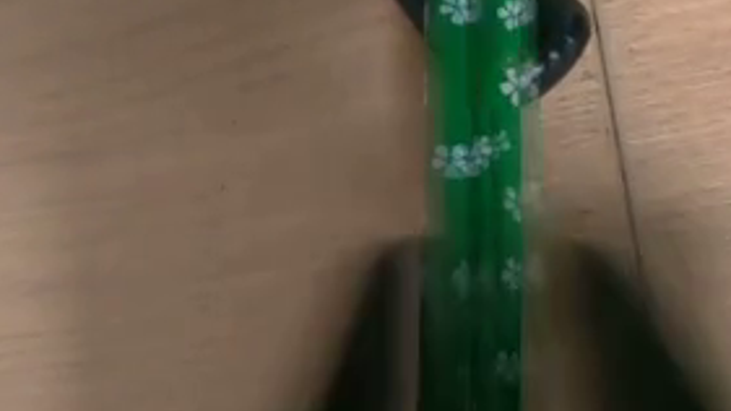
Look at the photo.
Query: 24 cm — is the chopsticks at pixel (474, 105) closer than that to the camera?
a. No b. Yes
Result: b. Yes
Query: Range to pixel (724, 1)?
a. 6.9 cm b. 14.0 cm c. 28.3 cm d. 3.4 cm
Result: b. 14.0 cm
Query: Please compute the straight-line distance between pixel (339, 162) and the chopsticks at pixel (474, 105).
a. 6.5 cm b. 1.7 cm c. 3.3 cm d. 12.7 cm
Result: c. 3.3 cm
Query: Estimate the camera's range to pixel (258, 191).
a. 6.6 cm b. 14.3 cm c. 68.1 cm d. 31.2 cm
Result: b. 14.3 cm
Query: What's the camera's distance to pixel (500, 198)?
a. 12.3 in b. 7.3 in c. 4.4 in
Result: c. 4.4 in
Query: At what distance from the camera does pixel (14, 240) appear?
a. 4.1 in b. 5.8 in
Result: b. 5.8 in
